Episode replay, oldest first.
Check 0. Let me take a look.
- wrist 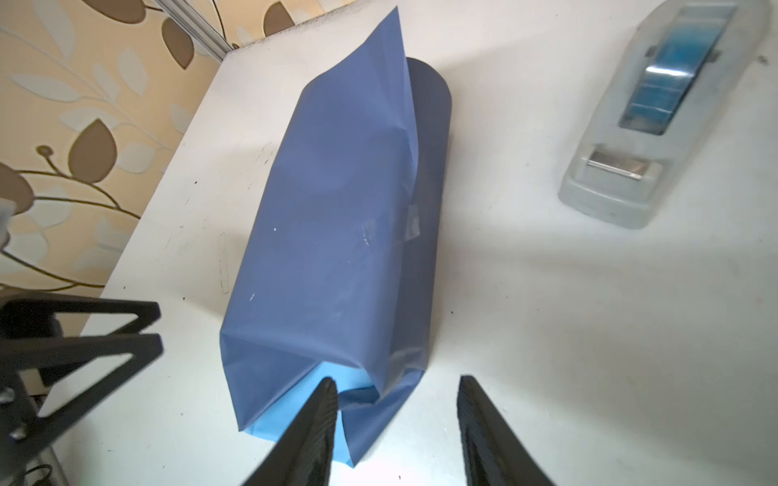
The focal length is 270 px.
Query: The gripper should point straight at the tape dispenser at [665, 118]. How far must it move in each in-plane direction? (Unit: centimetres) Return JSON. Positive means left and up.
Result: {"left_cm": -14.4, "up_cm": 7.5}
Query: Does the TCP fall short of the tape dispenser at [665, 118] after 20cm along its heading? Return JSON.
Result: {"result": false}
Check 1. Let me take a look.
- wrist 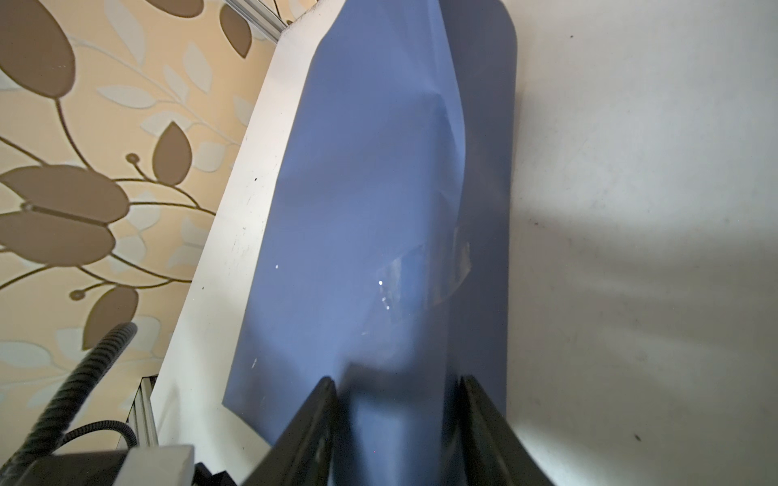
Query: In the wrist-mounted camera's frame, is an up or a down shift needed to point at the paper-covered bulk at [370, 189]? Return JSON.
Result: {"result": "up"}
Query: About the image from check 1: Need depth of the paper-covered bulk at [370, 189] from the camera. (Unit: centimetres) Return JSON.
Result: {"result_cm": 11.2}
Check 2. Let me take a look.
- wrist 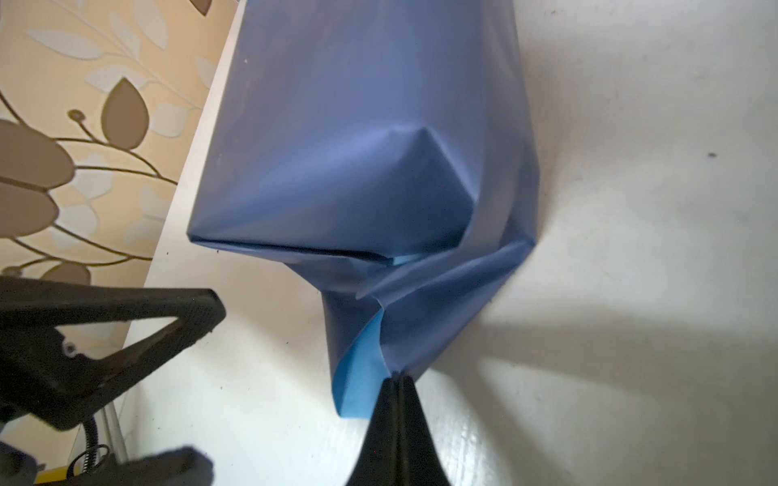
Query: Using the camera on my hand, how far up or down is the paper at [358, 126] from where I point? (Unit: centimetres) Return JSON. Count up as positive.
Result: {"up_cm": 8.0}
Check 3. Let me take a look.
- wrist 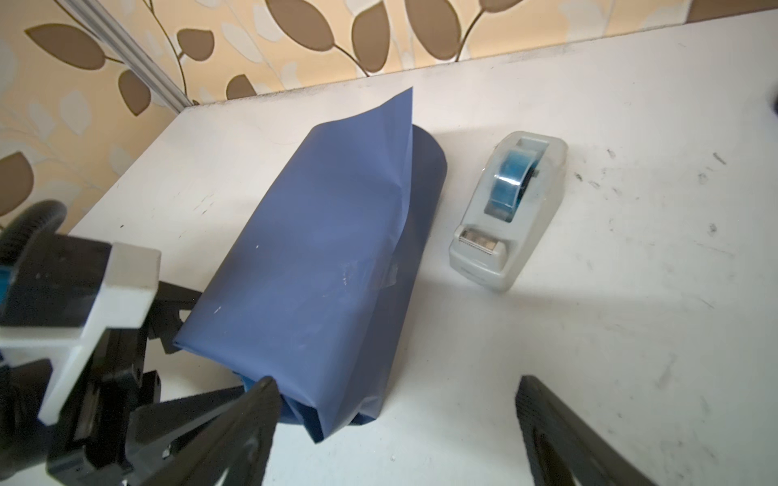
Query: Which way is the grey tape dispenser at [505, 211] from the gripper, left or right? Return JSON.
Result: {"result": "right"}
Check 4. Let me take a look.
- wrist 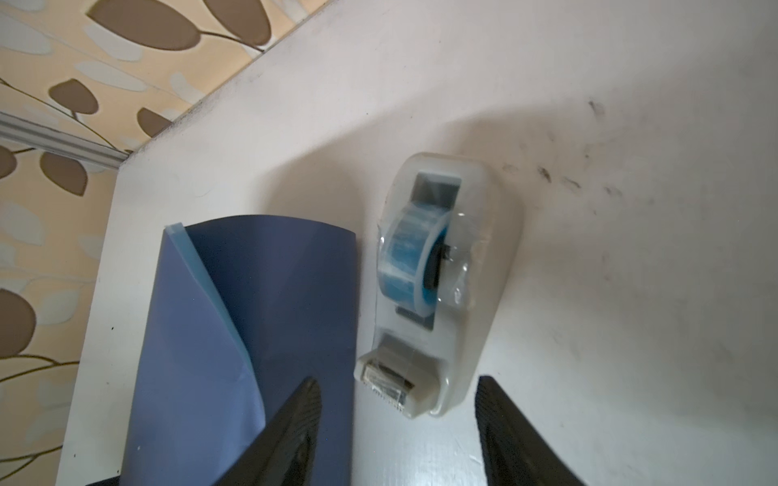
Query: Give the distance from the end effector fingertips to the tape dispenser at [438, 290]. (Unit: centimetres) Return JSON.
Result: {"result_cm": 4.2}
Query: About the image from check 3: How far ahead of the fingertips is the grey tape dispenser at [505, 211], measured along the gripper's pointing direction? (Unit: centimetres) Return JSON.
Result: {"result_cm": 12.9}
